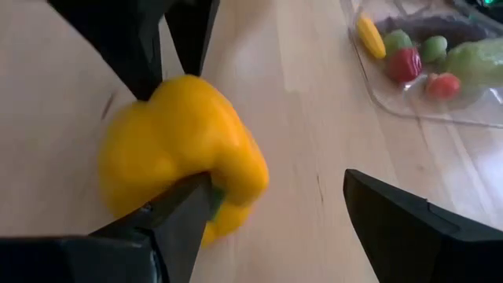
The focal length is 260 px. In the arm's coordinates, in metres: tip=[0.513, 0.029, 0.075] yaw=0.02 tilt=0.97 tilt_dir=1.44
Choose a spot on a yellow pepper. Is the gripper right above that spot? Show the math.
Yellow pepper: pixel (178, 136)
Where the gripper would land: (244, 229)
Offset right in the picture ~ -0.041 m
Offset up in the picture ~ 0.012 m
Picture right, in the arm's axes = (cos(yaw), sin(yaw)) = (cos(0.02), sin(0.02)) = (1.000, 0.020)
Picture up, in the arm's axes = (-sin(yaw), cos(yaw)) = (-0.020, 1.000)
Move = offset right * picture right + offset up * picture up = -0.041 * (1.000, 0.020) + 0.012 * (-0.020, 1.000) = (-0.041, 0.011) m
Target = tip + move = (0.513, 0.029) + (-0.041, 0.011) = (0.472, 0.040) m
Length of the move = sqrt((-0.041)**2 + 0.011**2) = 0.042 m
Lined up (within 0.02 m)? 0.042 >= 0.02, so no
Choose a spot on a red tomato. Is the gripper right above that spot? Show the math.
Red tomato: pixel (404, 67)
Where the gripper would land: (244, 229)
Offset right in the picture ~ 0.162 m
Offset up in the picture ~ 0.167 m
Picture right, in the arm's axes = (cos(yaw), sin(yaw)) = (cos(0.02), sin(0.02)) = (1.000, 0.020)
Picture up, in the arm's axes = (-sin(yaw), cos(yaw)) = (-0.020, 1.000)
Move = offset right * picture right + offset up * picture up = 0.162 * (1.000, 0.020) + 0.167 * (-0.020, 1.000) = (0.159, 0.170) m
Target = tip + move = (0.513, 0.029) + (0.159, 0.170) = (0.672, 0.199) m
Length of the move = sqrt(0.159**2 + 0.170**2) = 0.233 m
Lined up (within 0.02 m)? 0.233 >= 0.02, so no
